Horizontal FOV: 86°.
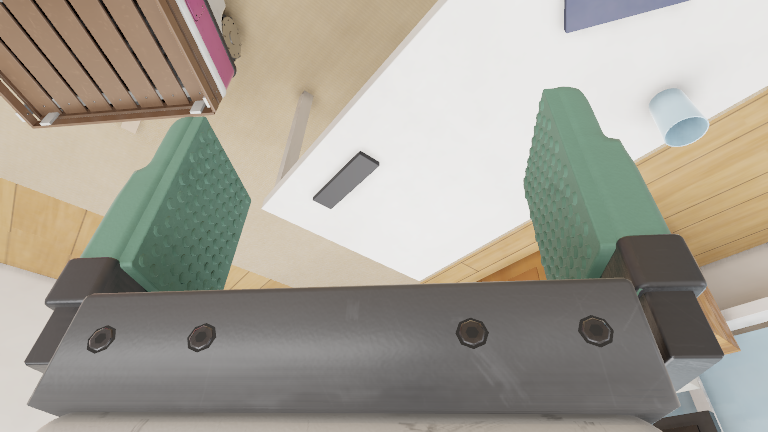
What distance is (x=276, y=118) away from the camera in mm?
1403

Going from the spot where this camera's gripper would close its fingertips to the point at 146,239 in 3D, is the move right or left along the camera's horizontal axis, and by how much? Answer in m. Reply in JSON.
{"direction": "left", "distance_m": 0.051}

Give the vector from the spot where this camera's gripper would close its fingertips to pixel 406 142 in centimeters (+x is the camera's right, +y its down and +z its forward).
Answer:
(5.0, -13.6, 74.3)

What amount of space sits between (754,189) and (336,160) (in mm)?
1686

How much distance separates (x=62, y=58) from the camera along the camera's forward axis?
96.0 cm

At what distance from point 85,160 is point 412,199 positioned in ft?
4.479

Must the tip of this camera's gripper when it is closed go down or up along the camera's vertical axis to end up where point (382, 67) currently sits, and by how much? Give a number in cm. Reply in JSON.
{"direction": "up", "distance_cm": 25.4}

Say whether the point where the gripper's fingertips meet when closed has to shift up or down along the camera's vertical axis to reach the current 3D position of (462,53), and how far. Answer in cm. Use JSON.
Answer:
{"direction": "up", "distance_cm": 26.1}

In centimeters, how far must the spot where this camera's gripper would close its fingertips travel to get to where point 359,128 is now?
73.7

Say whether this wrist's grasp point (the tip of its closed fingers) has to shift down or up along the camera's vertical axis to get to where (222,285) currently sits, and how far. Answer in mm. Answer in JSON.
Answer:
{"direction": "down", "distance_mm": 41}

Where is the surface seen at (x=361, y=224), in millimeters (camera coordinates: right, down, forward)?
(-60, 23, 1098)

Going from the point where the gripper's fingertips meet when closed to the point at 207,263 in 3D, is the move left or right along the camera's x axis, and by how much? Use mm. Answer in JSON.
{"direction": "left", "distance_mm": 47}

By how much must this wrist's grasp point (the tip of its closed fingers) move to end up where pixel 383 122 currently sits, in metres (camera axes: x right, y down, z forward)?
(0.002, -0.169, 0.704)

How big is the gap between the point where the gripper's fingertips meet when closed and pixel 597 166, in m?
0.064

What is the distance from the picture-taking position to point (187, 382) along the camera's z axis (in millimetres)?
62

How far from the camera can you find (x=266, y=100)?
1348 mm

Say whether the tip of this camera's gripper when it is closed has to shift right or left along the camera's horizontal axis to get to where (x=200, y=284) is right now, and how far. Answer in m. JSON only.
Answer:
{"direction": "left", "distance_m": 0.048}

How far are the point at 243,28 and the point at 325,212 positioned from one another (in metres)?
0.584

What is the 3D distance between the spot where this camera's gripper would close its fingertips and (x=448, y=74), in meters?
0.670

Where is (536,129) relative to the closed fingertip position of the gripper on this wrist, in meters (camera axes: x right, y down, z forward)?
(0.046, -0.004, -0.014)
